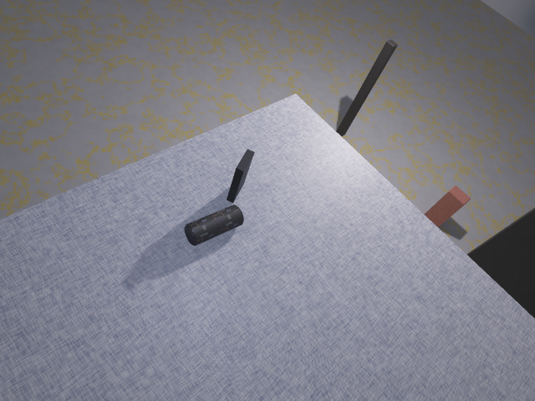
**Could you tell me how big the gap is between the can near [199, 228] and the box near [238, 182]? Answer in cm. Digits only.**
3.0

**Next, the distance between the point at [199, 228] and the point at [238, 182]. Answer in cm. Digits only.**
14.5

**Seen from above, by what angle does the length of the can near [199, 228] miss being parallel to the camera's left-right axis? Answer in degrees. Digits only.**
34

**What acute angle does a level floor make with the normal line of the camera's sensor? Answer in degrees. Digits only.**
52

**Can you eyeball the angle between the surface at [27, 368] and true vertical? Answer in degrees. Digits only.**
90

